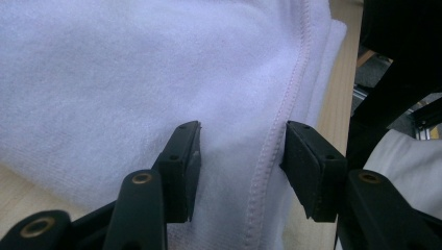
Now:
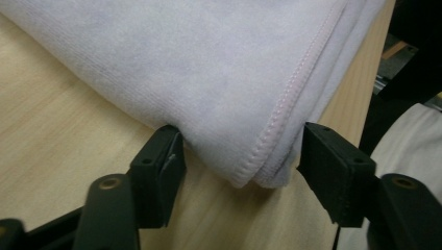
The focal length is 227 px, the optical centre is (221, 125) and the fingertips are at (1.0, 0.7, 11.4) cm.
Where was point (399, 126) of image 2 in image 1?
[378, 155]
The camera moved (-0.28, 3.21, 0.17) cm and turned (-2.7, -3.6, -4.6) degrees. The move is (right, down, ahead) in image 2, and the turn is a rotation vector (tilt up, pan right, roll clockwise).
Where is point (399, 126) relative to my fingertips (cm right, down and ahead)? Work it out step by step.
Match in image 1: (378, 155)
Lens distortion: small
Without the rotation = (378, 155) rotated by (2.7, 3.6, 4.6) degrees = (396, 159)
Parallax in y = 159 - 126 = 33 px
Pixels from centre = 159 - 125 = 34 px
Depth = (focal length * move down - pixels from centre * move ahead) / parallax = (227 * 3.21 - 34 * 0.17) / 33 = (728.67 - 5.78) / 33 = 722.89 / 33 = 21.9 cm
Right of the camera ≈ 17.4 cm
Down from the camera ≈ 0.1 cm
From the fingertips = (right, down, depth) - fingertips = (17.4, 0.1, 21.9) - (1.0, 0.7, 11.4) = (16.4, -0.6, 10.5) cm
Is that point where the fingertips would close? no
